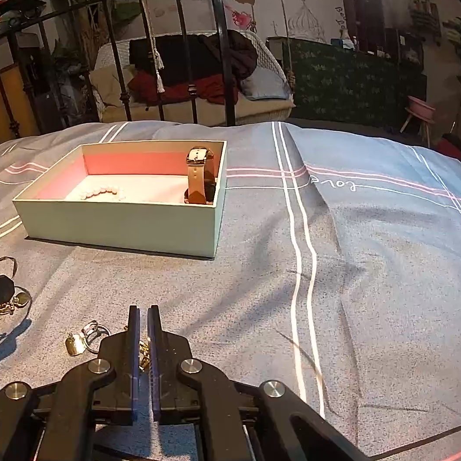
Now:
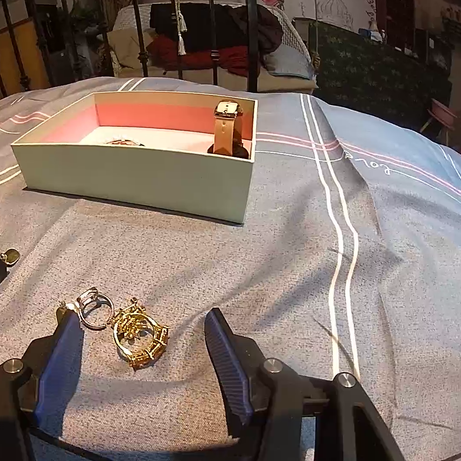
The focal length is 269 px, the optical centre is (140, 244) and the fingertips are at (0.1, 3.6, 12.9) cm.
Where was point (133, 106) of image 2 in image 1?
[117, 156]
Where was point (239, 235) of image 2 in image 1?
[212, 268]
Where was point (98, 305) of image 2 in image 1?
[99, 334]
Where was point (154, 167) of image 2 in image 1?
[136, 218]
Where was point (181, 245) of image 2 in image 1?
[163, 281]
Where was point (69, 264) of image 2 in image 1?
[73, 303]
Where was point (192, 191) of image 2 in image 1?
[169, 235]
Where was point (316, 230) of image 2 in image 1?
[277, 256]
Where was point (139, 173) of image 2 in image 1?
[123, 223]
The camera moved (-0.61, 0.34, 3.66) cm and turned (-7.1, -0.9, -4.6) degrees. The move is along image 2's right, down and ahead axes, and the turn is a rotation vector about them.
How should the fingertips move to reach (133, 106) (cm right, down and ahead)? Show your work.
In image 1: (117, 156)
Lens distortion: too large to triangulate
Depth ≈ 29.1 cm
Right of the camera ≈ -0.8 cm
Down from the camera ≈ -16.4 cm
Offset = (right, down, depth) − fingertips = (-0.8, -16.4, 29.1) − (0.1, 3.6, 12.9) = (-0.9, -20.0, 16.2) cm
Between the fingers? no
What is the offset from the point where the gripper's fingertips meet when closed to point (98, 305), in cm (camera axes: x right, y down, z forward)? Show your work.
In image 1: (99, 334)
Lens distortion: too large to triangulate
Depth ≈ 14.0 cm
Right of the camera = (x − centre x) × depth ÷ focal length = (98 − 140) × 14.0 ÷ 269 = -2.2 cm
Down from the camera = (y − centre y) × depth ÷ focal length = (305 − 244) × 14.0 ÷ 269 = 3.2 cm
Offset = (right, down, depth) − fingertips = (-2.2, 3.2, 14.0) − (0.1, 3.6, 12.9) = (-2.3, -0.4, 1.1) cm
Between the fingers? maybe
